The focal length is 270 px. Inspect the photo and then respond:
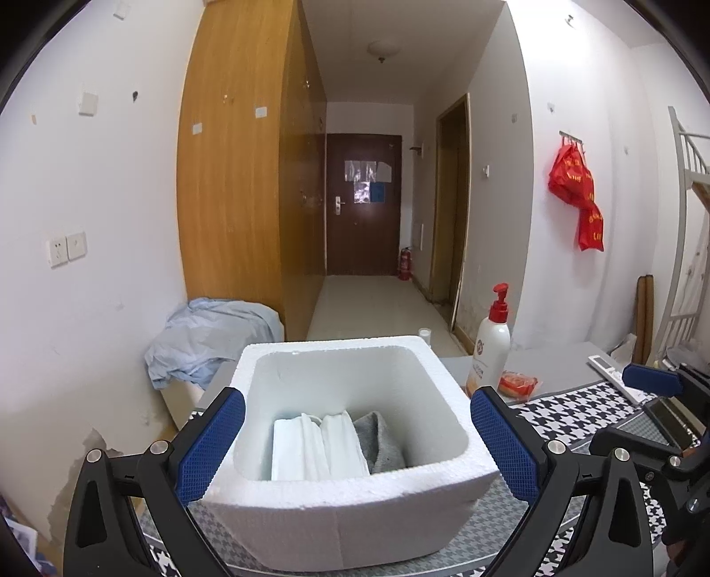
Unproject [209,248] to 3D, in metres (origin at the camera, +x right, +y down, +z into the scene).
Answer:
(-0.770, -0.312, 1.252)

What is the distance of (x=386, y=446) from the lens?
231 millimetres

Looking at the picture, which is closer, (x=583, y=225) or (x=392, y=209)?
(x=583, y=225)

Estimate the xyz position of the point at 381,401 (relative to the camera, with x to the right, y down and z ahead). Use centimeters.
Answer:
(2.5, 9.3, 26.5)

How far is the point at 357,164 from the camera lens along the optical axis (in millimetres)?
3355

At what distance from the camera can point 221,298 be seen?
1.359 meters

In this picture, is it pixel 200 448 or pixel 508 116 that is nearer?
pixel 200 448

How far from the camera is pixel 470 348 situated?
75.65 inches

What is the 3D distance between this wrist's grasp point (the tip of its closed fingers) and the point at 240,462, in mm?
97

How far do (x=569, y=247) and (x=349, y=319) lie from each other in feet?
6.212

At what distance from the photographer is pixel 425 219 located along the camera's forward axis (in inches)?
117.98

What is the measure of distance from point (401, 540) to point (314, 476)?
0.089 meters

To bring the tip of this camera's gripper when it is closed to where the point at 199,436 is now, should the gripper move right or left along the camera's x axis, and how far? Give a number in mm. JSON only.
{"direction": "left", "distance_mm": 52}

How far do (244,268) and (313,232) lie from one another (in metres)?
1.365

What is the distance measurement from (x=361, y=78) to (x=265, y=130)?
2.191 meters

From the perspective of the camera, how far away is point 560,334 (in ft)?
4.564

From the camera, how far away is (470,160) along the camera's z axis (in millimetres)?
1744

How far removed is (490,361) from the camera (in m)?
0.343

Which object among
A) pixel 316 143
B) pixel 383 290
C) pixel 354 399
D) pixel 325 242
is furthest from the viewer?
pixel 325 242

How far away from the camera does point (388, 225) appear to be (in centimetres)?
368.2

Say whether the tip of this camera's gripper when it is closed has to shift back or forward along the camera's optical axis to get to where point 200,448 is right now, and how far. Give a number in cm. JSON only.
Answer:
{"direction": "back", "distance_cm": 6.1}

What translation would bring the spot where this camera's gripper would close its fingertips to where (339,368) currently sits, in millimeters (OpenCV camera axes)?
(-16, 23, 127)

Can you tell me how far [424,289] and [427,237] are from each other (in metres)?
0.616

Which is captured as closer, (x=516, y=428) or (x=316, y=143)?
(x=516, y=428)

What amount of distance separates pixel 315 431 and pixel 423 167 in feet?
10.947

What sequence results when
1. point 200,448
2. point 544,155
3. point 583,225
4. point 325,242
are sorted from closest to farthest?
point 200,448, point 544,155, point 583,225, point 325,242

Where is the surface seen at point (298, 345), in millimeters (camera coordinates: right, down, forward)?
(-57, 36, 259)
